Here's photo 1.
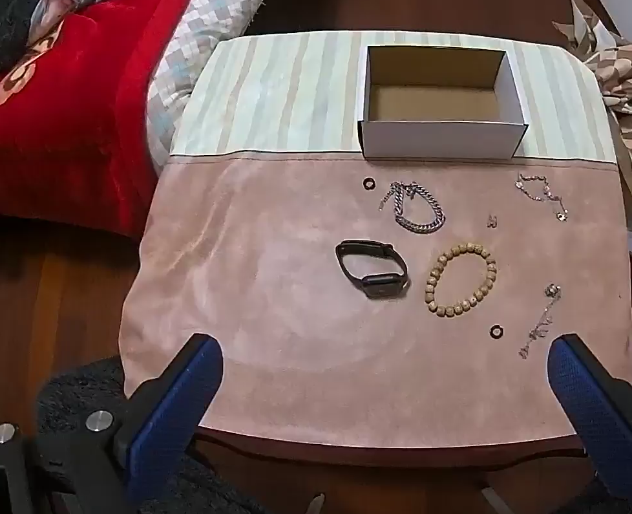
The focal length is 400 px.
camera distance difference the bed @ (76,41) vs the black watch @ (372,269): 16cm
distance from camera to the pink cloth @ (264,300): 41cm
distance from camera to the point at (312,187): 45cm
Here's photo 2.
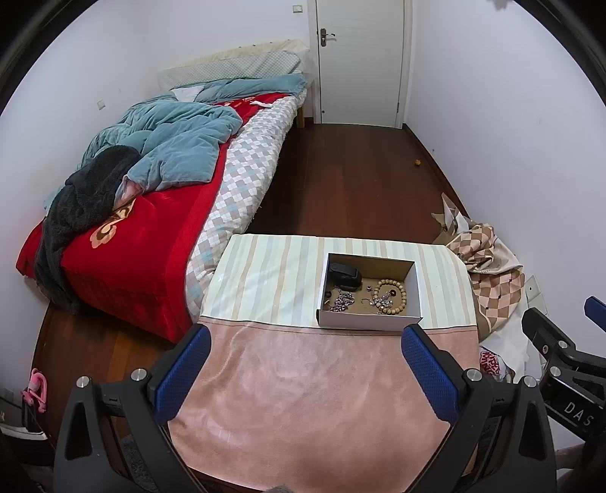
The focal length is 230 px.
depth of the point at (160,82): 154cm
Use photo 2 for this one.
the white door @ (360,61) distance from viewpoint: 152cm
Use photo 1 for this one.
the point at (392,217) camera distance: 42cm
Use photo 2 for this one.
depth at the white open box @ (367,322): 38cm
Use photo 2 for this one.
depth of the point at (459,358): 35cm
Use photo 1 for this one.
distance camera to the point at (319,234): 43cm
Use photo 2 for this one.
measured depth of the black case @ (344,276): 44cm
